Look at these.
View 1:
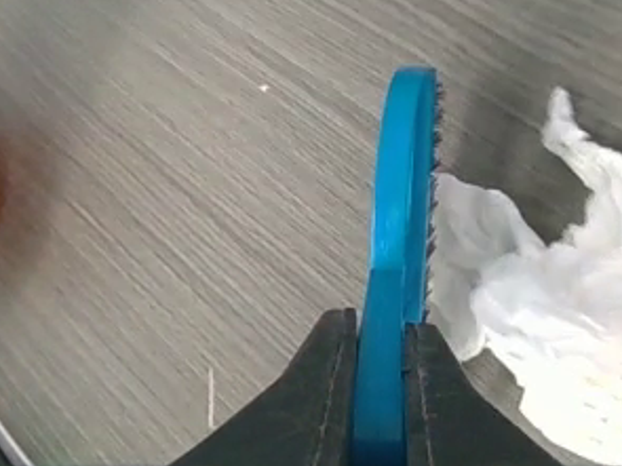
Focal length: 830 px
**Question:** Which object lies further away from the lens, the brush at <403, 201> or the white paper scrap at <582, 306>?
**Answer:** Looks like the white paper scrap.

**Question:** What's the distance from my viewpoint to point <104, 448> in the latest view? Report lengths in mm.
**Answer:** About 375 millimeters.

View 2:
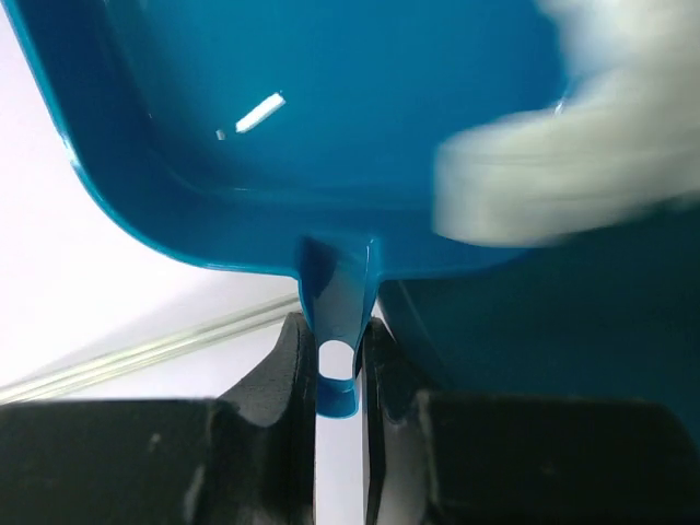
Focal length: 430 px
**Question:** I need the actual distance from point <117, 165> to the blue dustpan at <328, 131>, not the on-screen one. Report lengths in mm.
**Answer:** Approximately 57 millimeters.

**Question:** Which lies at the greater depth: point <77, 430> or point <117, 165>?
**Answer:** point <117, 165>

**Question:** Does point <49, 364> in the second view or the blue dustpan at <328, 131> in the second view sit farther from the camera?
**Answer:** Point <49, 364> in the second view lies farther out.

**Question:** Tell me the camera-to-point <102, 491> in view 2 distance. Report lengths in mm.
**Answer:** I'd estimate 30 millimeters.

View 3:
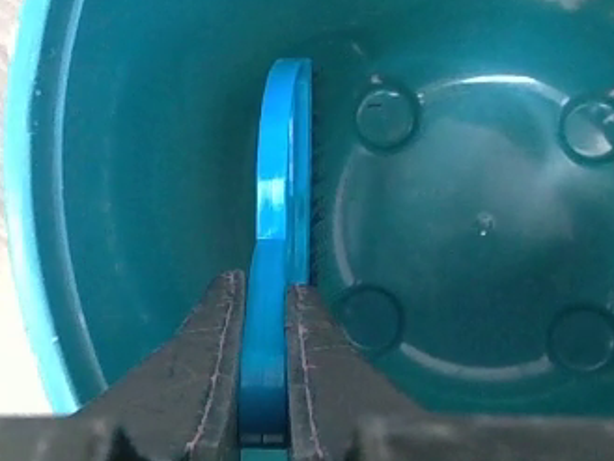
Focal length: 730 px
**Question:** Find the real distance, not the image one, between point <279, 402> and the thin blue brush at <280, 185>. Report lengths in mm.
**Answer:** ~47 millimeters

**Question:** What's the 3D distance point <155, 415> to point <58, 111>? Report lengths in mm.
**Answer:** I'd say 81 millimeters.

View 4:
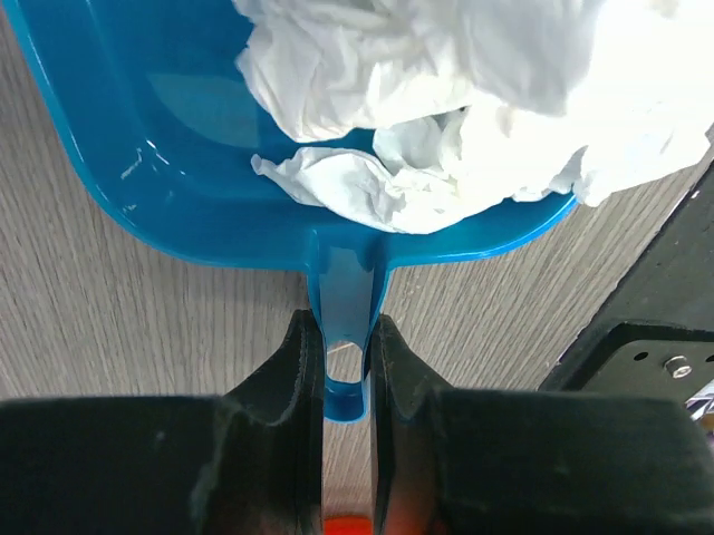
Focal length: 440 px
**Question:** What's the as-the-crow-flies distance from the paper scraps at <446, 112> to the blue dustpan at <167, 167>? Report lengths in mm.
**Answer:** Close to 74 millimeters.

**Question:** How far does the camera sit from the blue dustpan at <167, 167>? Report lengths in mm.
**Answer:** The camera is 116 millimeters from the blue dustpan at <167, 167>.

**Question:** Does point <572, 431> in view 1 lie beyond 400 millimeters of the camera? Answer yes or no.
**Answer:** No.

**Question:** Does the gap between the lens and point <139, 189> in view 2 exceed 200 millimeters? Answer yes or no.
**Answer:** No.

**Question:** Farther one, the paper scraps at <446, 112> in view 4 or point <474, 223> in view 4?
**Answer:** Point <474, 223> in view 4, by depth.

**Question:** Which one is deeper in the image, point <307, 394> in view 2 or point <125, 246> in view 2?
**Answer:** It's point <125, 246> in view 2.

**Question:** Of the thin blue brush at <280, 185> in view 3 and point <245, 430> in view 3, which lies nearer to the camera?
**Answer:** I'd say point <245, 430> in view 3.

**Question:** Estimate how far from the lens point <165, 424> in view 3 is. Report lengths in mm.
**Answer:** It's 74 millimeters away.

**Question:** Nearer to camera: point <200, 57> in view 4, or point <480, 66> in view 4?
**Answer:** Point <480, 66> in view 4 is the nearer one.

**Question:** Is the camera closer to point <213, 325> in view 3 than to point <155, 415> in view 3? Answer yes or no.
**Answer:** No.

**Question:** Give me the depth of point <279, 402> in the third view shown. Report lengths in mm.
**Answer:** Roughly 105 millimeters.

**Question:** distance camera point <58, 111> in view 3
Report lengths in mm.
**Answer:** Depth: 139 millimeters.

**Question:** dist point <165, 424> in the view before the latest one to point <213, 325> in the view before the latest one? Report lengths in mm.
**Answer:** ~38 millimeters

